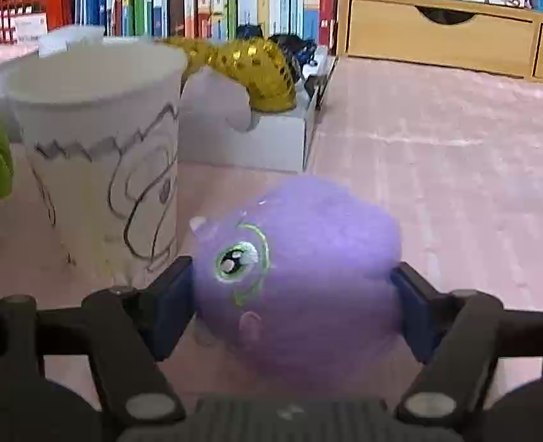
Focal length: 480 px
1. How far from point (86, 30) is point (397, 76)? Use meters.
0.330
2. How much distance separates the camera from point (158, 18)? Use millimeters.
597
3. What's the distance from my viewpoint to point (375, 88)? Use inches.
17.8
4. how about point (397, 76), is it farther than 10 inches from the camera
Yes
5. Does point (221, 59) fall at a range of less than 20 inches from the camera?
Yes
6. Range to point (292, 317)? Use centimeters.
12.1
